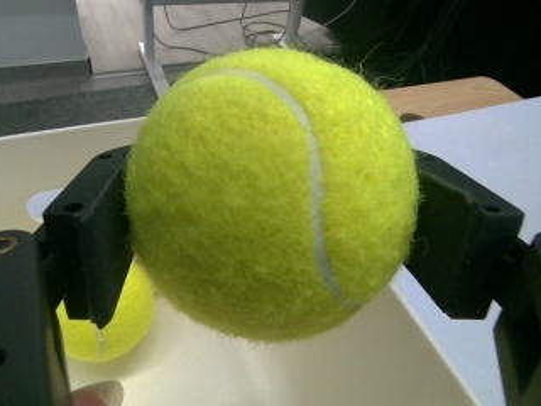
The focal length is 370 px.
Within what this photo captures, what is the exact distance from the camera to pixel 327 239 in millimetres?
76

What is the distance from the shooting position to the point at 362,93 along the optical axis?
0.084 metres

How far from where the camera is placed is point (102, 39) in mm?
1776

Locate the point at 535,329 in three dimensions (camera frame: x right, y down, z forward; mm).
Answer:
(51, 24, 75)

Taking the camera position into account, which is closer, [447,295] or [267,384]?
[447,295]

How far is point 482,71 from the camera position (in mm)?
1437

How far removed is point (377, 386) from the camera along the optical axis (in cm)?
15.7

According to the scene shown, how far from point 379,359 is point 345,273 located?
0.093 metres

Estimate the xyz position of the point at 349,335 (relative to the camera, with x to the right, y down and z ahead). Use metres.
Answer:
(0.035, 0.060, 0.169)

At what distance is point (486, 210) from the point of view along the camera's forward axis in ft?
0.266

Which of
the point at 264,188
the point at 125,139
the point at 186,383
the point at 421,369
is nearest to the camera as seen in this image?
the point at 264,188

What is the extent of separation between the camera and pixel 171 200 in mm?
78

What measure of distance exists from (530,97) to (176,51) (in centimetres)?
151.1

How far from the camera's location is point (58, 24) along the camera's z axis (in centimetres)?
141.0

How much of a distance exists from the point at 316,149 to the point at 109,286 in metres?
0.056

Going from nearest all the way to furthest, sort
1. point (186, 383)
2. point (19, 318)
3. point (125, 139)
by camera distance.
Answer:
point (19, 318), point (125, 139), point (186, 383)

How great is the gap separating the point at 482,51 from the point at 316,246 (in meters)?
1.643

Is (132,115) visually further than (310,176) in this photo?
Yes

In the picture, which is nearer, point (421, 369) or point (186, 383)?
point (421, 369)

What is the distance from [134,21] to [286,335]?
7.544ft

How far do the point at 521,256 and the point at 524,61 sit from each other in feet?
5.050

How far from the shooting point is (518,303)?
7.9 cm

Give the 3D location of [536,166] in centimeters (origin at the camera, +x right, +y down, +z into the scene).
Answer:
(33.7, -4.6, 49.5)
